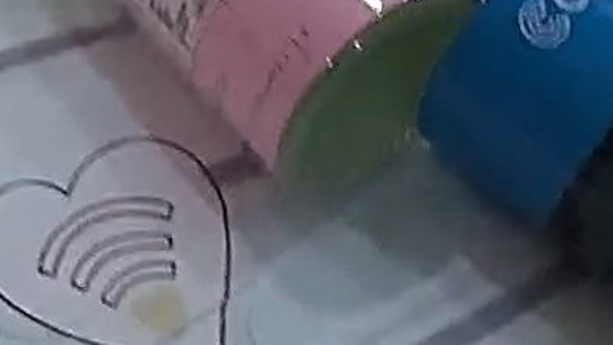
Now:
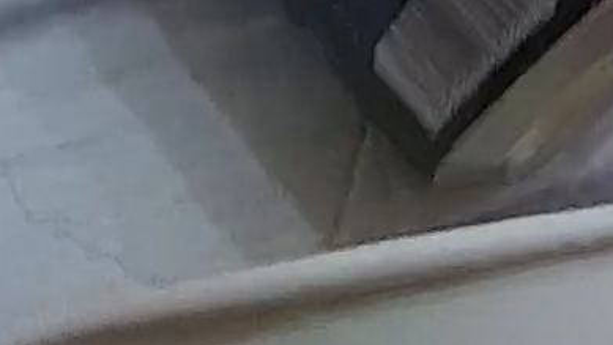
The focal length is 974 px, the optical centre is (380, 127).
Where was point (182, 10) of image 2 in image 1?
[557, 311]
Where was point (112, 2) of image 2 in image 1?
[517, 315]
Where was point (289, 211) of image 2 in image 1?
out of view
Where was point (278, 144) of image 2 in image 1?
out of view
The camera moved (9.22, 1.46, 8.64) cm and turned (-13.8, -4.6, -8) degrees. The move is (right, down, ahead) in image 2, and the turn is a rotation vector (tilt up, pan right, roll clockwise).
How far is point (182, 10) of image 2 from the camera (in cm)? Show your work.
Match in image 1: (557, 311)
Lens distortion: small
With the camera's turn undone = (557, 311) rotated by (13.8, 4.6, 8) degrees = (624, 104)
Shift in x = 624 - 182 = 442 px
Pixels from centre = 624 - 380 = 244 px
Depth = (focal length · move right - pixels from centre · move ahead) / shift = (974 · 9.22 - 244 · 8.64) / 442 = (8980.28 - 2108.16) / 442 = 6872.12 / 442 = 15.5 cm
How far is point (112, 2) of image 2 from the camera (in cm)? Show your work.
Match in image 1: (517, 315)
Lens distortion: too large to triangulate
Depth ≈ 14.9 cm
